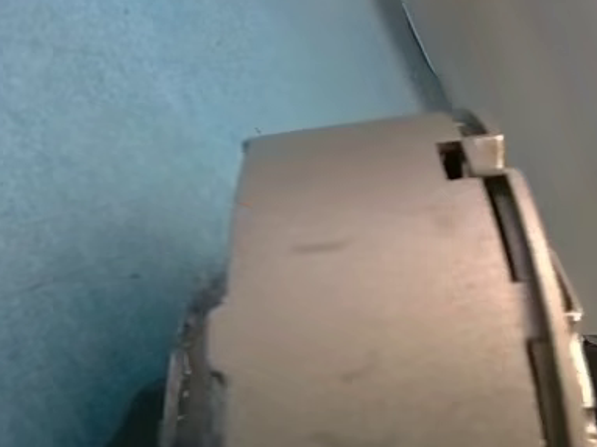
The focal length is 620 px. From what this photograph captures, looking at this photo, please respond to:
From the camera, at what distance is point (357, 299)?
65 millimetres

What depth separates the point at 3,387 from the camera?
84mm

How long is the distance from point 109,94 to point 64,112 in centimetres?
1.7

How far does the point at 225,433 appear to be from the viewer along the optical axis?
6.1 centimetres

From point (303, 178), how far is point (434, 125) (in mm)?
20

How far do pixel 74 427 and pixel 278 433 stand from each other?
0.043 meters

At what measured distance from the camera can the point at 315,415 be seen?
2.37 inches

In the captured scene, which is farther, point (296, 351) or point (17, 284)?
point (17, 284)

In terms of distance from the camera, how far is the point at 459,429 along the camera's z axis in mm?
58

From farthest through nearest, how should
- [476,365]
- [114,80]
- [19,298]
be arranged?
[114,80] → [19,298] → [476,365]

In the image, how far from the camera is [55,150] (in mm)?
115

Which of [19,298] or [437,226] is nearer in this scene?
[437,226]

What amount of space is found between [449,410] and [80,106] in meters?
0.098

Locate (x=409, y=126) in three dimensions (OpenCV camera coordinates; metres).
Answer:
(0.015, -0.013, 0.085)

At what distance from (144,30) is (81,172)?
5.7 centimetres

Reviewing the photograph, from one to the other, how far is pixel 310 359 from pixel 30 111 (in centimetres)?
7.8

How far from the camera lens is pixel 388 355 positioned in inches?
2.43

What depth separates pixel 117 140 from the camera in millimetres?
131

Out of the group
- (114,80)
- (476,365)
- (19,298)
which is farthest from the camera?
(114,80)

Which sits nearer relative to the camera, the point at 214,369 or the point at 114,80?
the point at 214,369

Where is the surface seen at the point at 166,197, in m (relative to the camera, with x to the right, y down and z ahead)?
(-0.028, -0.005, 0.135)

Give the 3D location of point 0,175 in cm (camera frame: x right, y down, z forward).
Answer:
(-4.7, -0.7, 10.3)

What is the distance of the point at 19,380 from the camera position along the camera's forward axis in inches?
3.41
